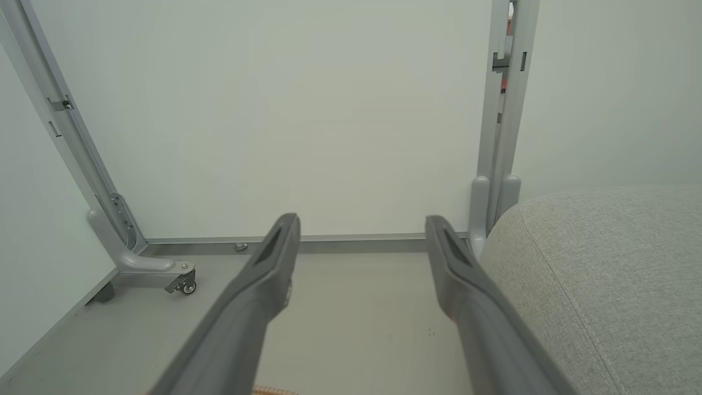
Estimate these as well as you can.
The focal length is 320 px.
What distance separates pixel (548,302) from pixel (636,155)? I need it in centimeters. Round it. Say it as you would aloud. fifty-five centimetres
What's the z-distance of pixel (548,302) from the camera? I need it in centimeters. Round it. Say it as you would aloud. thirty centimetres
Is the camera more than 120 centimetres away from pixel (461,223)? no
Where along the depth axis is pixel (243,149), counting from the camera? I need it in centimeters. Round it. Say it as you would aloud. seventy-three centimetres
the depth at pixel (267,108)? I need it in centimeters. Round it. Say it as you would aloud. sixty-seven centimetres
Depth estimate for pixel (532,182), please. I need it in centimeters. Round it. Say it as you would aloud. sixty-nine centimetres
